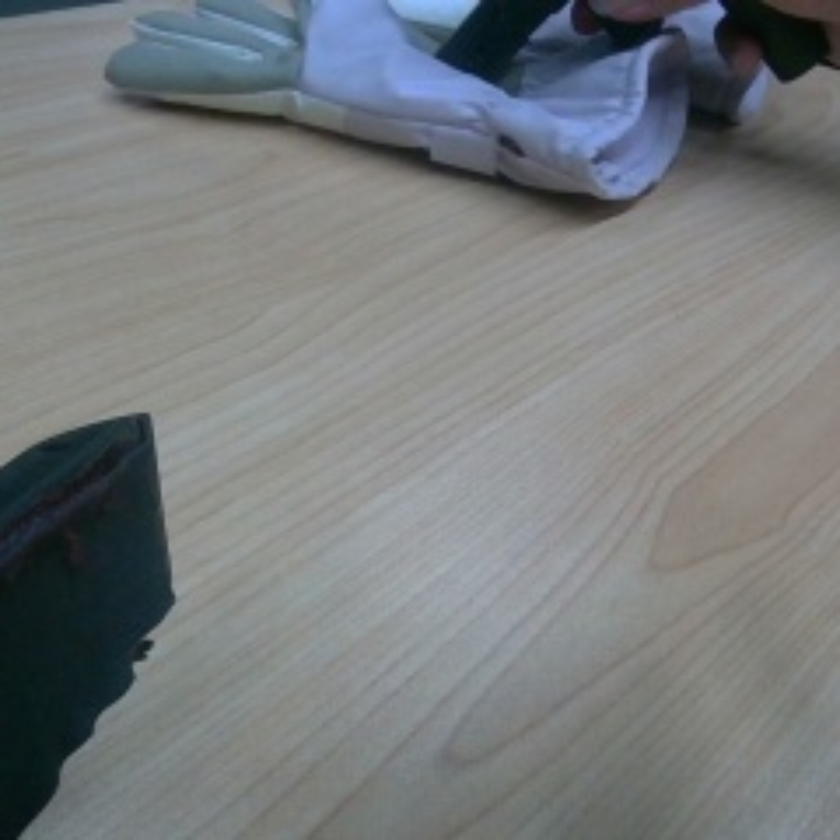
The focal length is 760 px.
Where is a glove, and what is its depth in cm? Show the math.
Location: (337, 71)
Edge pixels: (114, 59), (685, 120)
Apparent size = sqrt((685 - 114)^2 + (120 - 59)^2) = 574 px
True size ≈ 24.5 cm
Distance from the camera = focal length * true size / apparent size = 760 * 24.5 / 574 = 32.4 cm
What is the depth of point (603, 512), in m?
0.169
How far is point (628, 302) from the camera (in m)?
0.235
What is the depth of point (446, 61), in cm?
31.1
